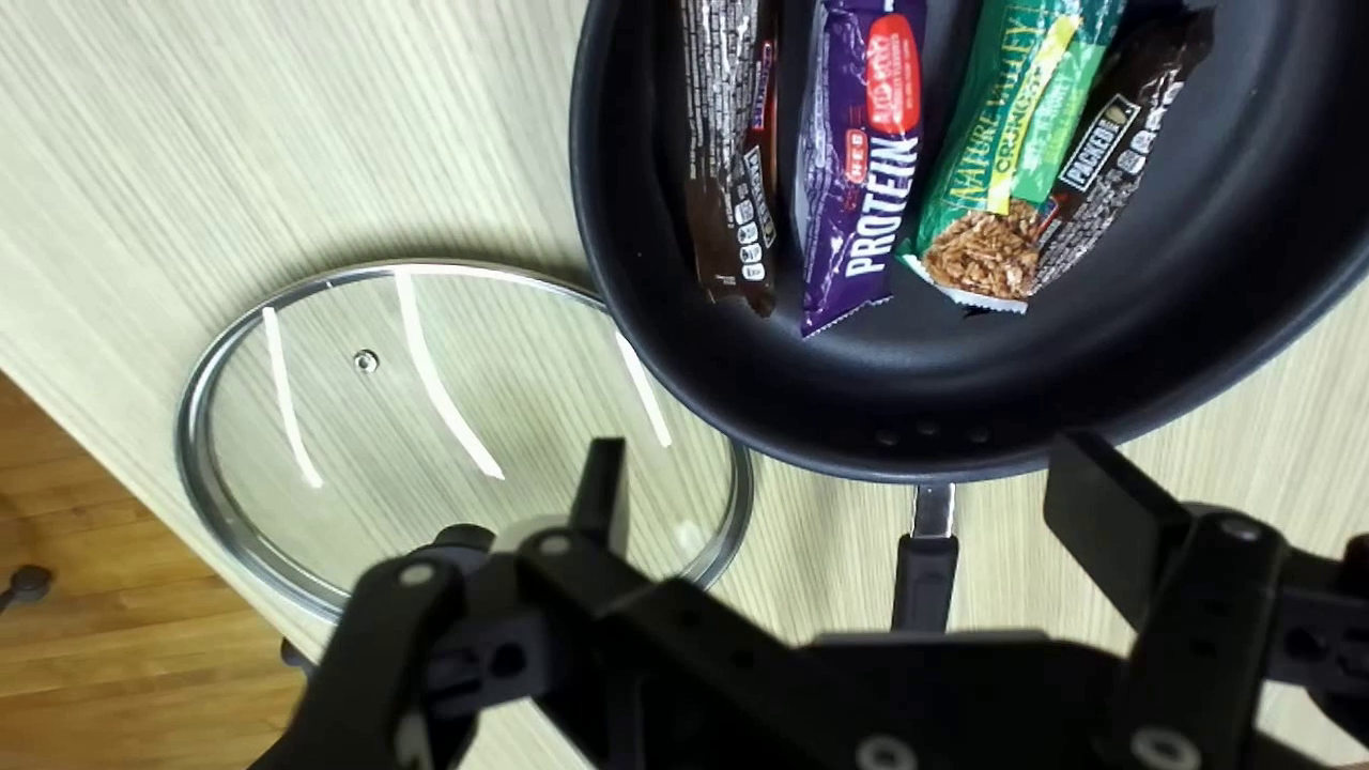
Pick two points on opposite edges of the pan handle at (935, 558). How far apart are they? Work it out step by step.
True size ≈ 2.7 cm
Opposite edges: (898, 555), (957, 560)
Size in pixels = √((957 - 898)² + (560 - 555)²) = 59 px
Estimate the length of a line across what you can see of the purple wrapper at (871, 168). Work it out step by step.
True size ≈ 4.2 cm
Opposite edges: (798, 163), (915, 171)
Size in pixels = √((915 - 798)² + (171 - 163)²) = 117 px
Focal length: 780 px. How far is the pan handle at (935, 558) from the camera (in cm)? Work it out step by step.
Depth = focal length × true size / size in pixels = 780 × 2.7 / 59 = 35.7 cm
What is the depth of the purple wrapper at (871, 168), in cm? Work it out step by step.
Depth = focal length × true size / size in pixels = 780 × 4.2 / 117 = 28.0 cm
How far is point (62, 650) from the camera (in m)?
1.825
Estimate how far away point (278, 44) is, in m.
0.275
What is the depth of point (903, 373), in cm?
34.8
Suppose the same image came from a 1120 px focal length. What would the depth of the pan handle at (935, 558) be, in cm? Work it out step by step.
Depth = focal length × true size / size in pixels = 1120 × 2.7 / 59 = 51.3 cm
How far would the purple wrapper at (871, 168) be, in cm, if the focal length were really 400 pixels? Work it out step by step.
Depth = focal length × true size / size in pixels = 400 × 4.2 / 117 = 14.4 cm
